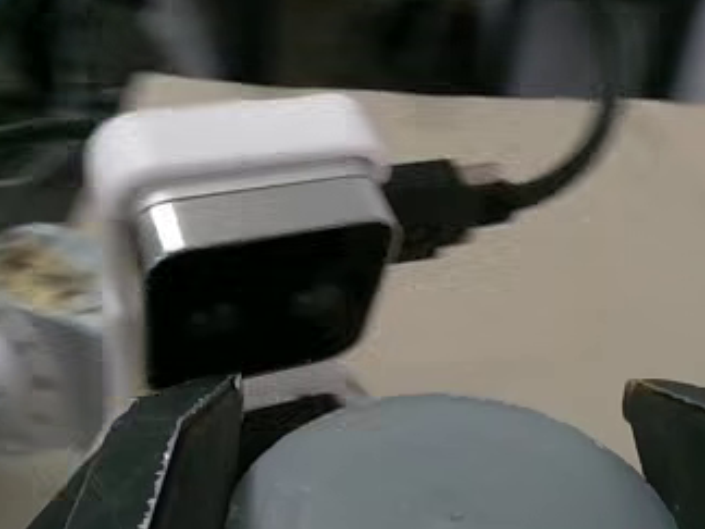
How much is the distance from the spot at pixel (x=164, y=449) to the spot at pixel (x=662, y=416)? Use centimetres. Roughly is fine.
The distance is about 5cm.

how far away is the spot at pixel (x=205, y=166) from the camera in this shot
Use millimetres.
123mm from the camera.

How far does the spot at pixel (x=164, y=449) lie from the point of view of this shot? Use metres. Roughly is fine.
0.08m, roughly.

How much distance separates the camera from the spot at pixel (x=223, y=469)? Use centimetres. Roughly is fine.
Looks like 9cm.

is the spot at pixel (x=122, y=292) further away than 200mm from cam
no

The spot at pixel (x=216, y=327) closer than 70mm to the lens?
no

